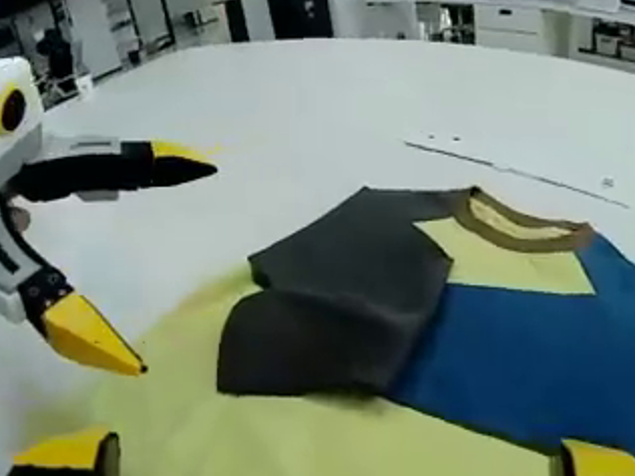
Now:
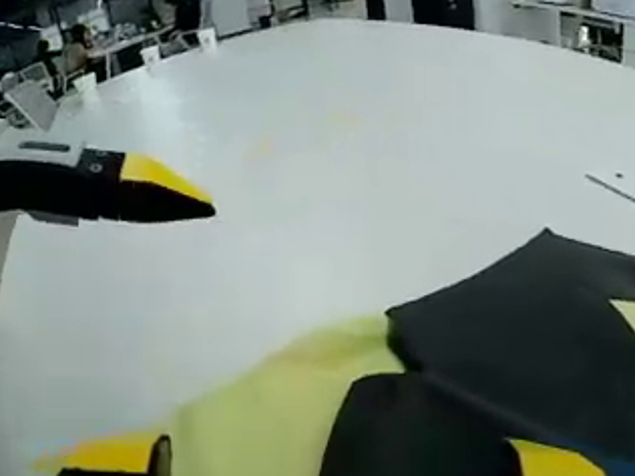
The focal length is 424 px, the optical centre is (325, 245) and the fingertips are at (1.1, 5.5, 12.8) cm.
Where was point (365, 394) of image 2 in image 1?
[241, 310]
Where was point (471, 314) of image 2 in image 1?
[305, 248]
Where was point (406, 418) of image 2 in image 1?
[270, 317]
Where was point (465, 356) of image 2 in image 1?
[304, 273]
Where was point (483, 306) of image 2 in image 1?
[314, 242]
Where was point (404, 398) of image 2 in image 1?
[266, 305]
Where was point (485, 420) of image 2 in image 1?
[322, 307]
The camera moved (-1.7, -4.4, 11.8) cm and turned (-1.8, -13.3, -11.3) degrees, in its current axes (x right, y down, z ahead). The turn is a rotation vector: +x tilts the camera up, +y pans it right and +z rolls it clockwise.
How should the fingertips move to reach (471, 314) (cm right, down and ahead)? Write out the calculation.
Same point in image 1: (305, 248)
Lens distortion: small
Corrected for the turn = (305, 248) rotated by (1.8, 13.3, 11.3) degrees = (405, 240)
Shift in y = 240 − 314 = -74 px
Pixels from centre = 240 − 245 = -5 px
Depth = (focal length × move down − pixels from centre × move ahead) / shift = (424 × (-4.4) − (-5) × 11.8) / (-74) = (-1865.6 − (-59)) / (-74) = -1806.6 / (-74) = 24.4 cm
Right of the camera ≈ 8.9 cm
Down from the camera ≈ 4.2 cm
From the fingertips = (right, down, depth) − fingertips = (8.9, 4.2, 24.4) − (1.1, 5.5, 12.8) = (7.8, -1.3, 11.6) cm
Is that point where the fingertips would close? no
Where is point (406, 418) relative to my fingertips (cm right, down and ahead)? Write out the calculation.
Same point in image 1: (270, 317)
Lens distortion: too large to triangulate
Depth by eye ≈ 18.9 cm
Right of the camera ≈ 3.9 cm
Down from the camera ≈ 8.3 cm
From the fingertips = (right, down, depth) − fingertips = (3.9, 8.3, 18.9) − (1.1, 5.5, 12.8) = (2.8, 2.8, 6.1) cm
Is that point where the fingertips would close? no
